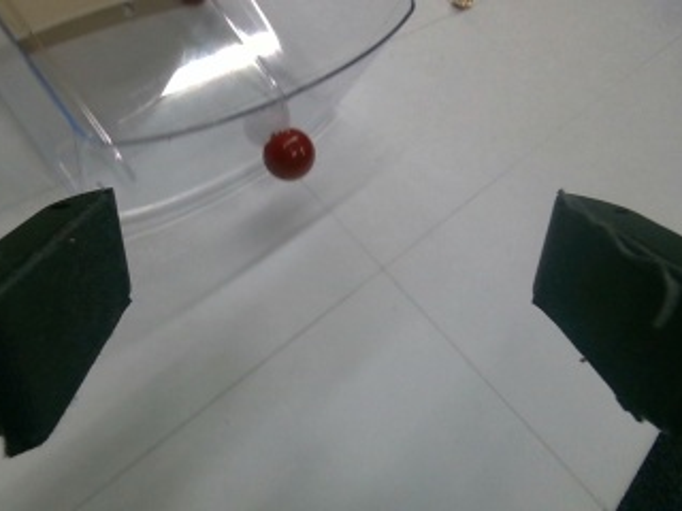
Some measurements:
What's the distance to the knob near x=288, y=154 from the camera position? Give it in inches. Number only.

5.8

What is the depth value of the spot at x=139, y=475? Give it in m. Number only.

0.121

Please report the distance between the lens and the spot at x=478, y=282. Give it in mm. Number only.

187

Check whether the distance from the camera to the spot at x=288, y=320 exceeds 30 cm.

no

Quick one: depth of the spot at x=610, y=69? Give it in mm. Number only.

293

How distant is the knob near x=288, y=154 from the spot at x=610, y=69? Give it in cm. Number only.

24.4

